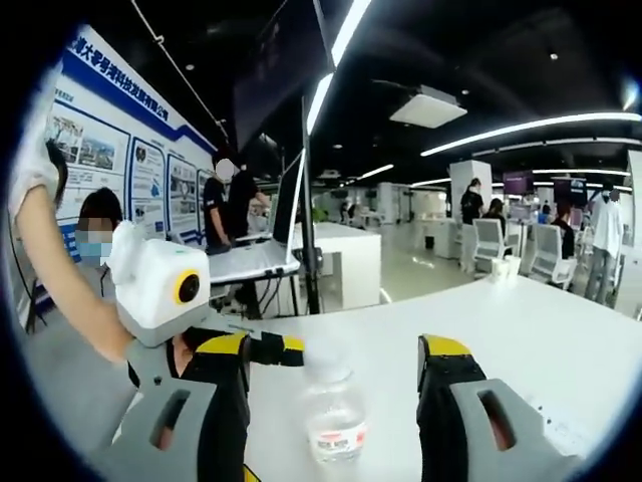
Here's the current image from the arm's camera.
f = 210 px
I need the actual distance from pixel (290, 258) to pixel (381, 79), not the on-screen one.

285.7 centimetres

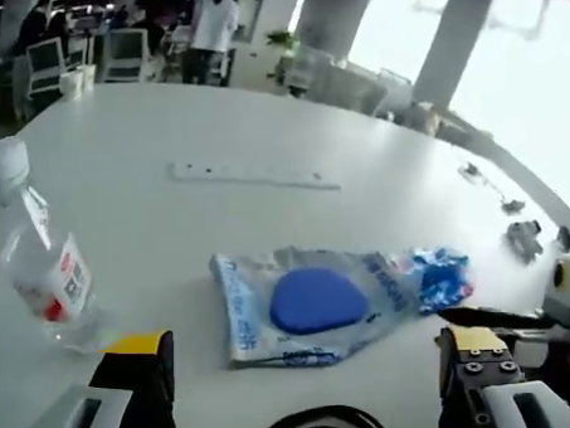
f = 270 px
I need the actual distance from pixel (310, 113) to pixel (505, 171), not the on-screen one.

192.2 centimetres

